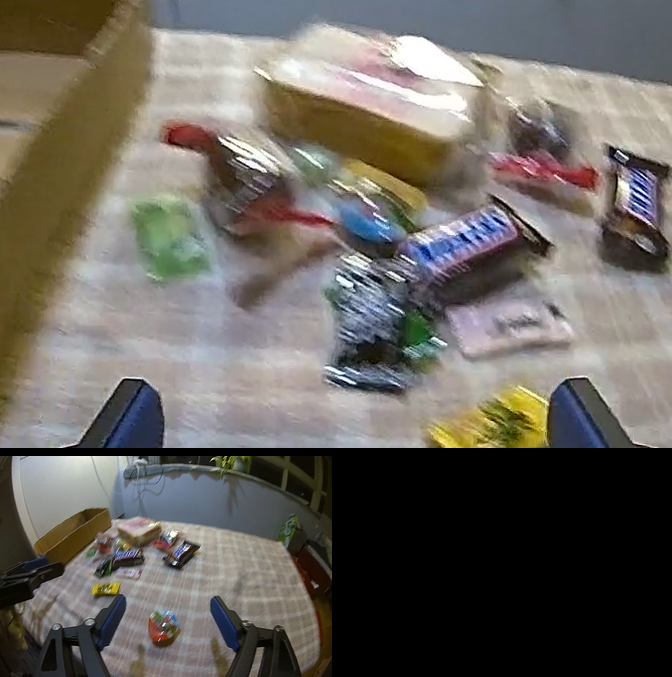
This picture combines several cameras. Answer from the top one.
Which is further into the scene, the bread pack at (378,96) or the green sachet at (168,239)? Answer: the bread pack
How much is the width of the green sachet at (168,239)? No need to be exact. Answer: 0.03 m
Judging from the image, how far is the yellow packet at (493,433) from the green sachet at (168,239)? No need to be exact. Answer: 0.14 m
